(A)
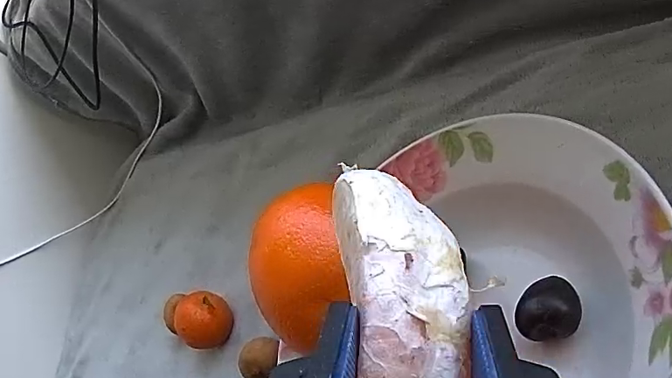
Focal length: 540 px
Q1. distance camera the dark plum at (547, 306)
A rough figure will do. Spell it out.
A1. eighteen centimetres

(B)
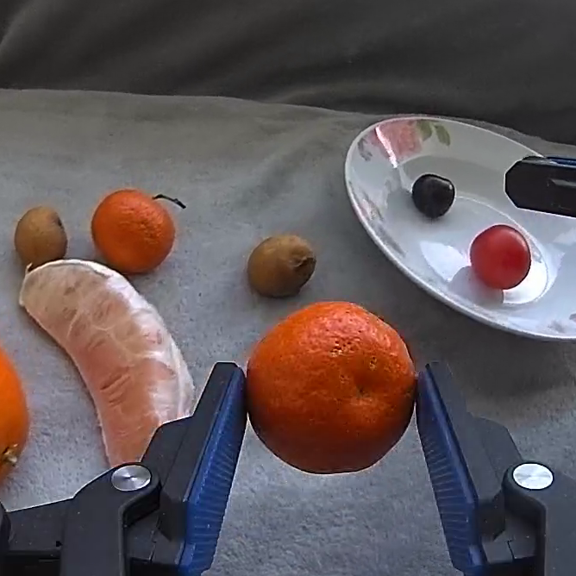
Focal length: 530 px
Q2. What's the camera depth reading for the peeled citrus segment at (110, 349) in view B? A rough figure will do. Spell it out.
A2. seventeen centimetres

